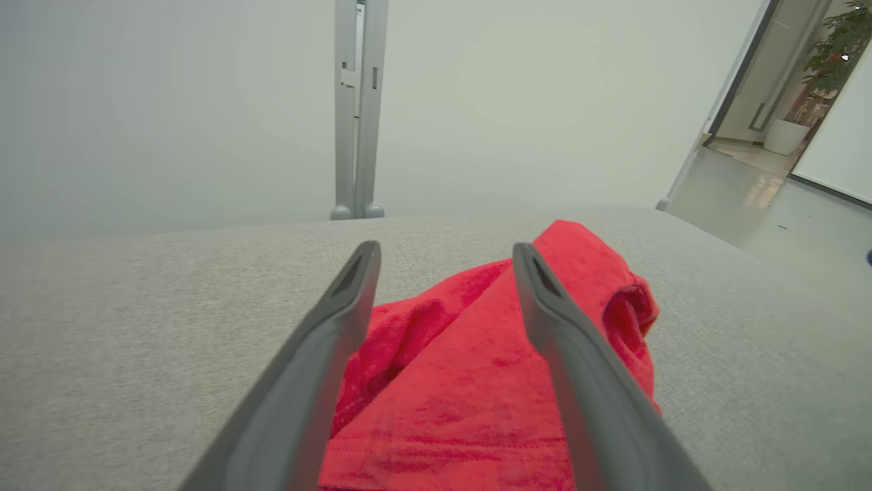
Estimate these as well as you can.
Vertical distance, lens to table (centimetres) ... 18.0
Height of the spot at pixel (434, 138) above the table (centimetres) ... 2.3
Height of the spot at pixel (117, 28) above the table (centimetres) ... 14.6
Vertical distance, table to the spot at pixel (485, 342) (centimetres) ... 7.0
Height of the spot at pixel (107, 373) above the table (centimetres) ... 0.0
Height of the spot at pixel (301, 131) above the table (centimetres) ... 2.2
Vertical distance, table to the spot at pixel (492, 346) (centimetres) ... 6.9
